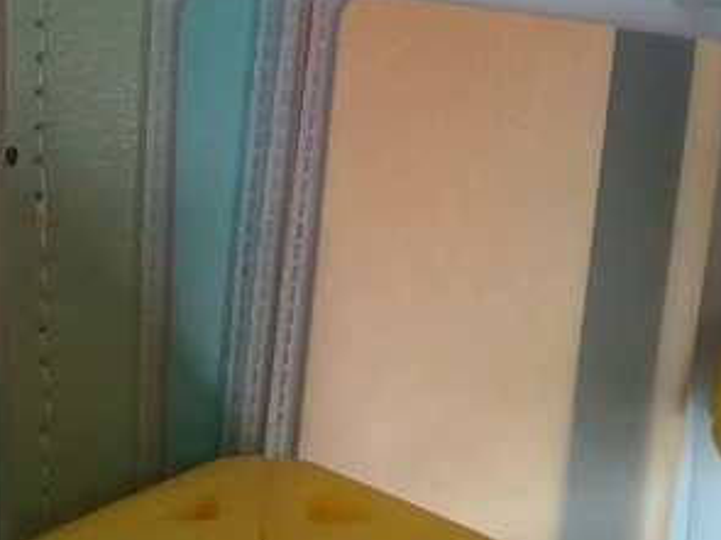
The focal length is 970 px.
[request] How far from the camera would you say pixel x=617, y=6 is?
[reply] Approximately 4.4 inches.
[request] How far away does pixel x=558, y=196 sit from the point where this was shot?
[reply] About 4.3 inches.
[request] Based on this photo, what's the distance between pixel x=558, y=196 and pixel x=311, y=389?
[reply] Estimated: 1.4 inches.
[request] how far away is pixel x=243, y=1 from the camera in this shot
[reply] Approximately 3.5 inches.
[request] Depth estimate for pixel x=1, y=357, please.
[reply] About 3.3 inches from the camera.
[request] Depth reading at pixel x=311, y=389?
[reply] The depth is 3.8 inches.
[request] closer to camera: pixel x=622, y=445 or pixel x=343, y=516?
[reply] Pixel x=343, y=516, it seems.
